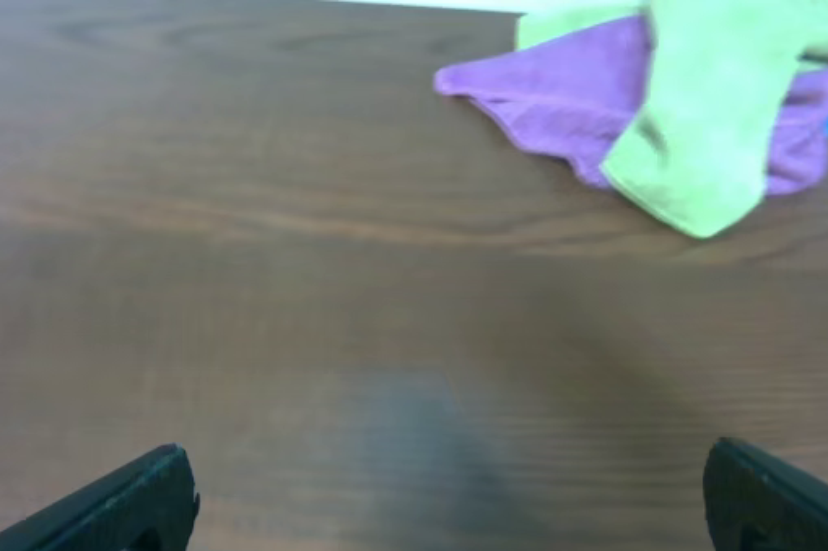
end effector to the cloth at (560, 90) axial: 13 in
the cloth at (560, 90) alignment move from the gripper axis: right: 3 in and up: 2 in
